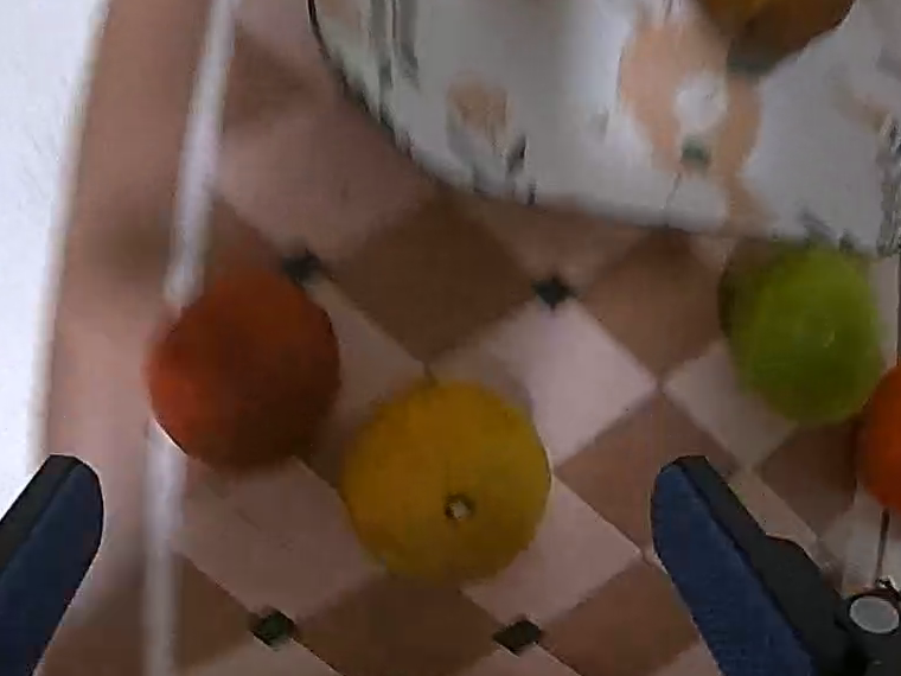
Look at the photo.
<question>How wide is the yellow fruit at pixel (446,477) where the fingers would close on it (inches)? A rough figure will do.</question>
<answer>2</answer>
